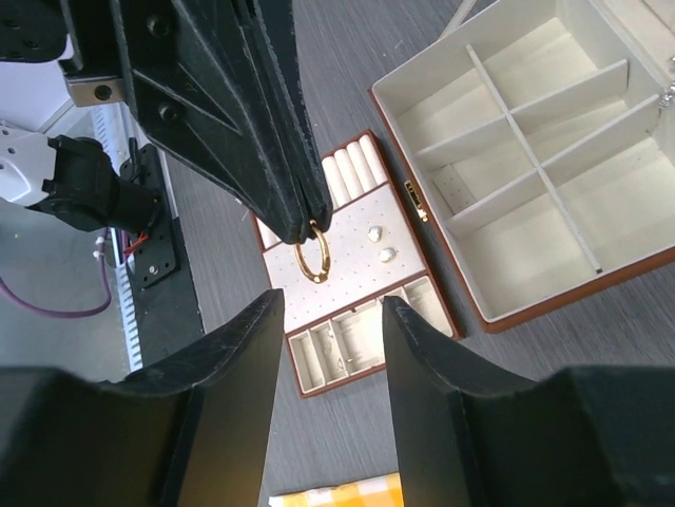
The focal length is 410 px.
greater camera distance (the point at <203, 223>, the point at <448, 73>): The point at <203, 223>
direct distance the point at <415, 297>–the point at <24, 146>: 399 millimetres
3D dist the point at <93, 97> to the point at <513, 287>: 303 millimetres
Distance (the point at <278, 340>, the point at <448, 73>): 329 millimetres
